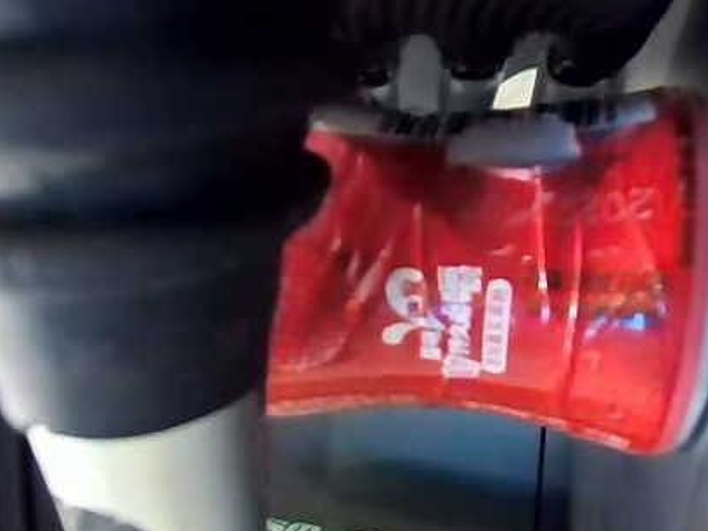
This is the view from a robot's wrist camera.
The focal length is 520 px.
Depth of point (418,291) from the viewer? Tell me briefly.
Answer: 88 mm or so.
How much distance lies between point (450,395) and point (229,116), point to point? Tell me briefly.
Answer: Just about 60 mm.
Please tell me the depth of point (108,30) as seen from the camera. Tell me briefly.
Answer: Estimated at 45 mm.
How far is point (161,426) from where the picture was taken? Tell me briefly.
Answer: 63 mm.
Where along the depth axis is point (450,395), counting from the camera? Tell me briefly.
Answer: 90 mm.
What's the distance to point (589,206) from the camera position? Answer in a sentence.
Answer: Its depth is about 81 mm.
